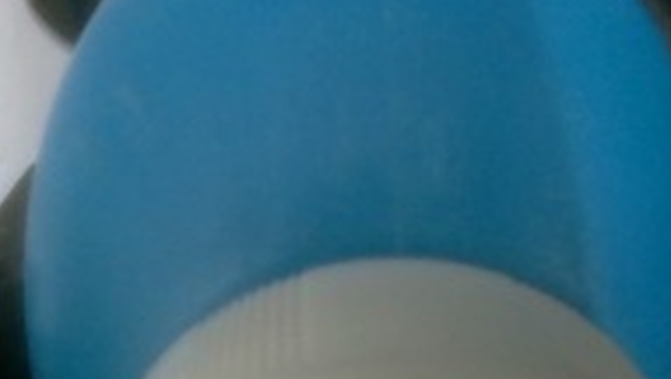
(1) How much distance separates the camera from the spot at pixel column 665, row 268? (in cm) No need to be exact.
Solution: 9 cm
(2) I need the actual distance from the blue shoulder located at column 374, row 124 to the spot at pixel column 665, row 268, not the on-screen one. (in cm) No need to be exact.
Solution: 3 cm
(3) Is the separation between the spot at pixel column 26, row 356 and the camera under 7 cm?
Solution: no
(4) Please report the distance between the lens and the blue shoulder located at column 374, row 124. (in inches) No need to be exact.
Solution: 3 in
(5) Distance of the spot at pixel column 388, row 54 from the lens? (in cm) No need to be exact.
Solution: 8 cm
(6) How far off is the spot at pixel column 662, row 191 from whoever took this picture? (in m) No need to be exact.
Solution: 0.09 m
